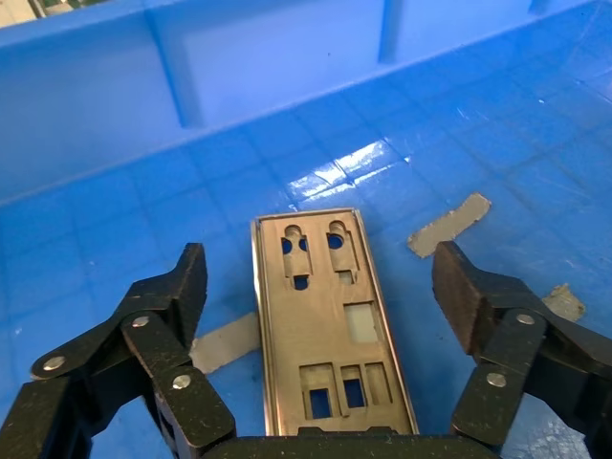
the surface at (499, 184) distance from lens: 8.0 inches
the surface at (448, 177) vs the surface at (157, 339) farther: the surface at (448, 177)
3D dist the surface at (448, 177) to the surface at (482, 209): 0.9 inches
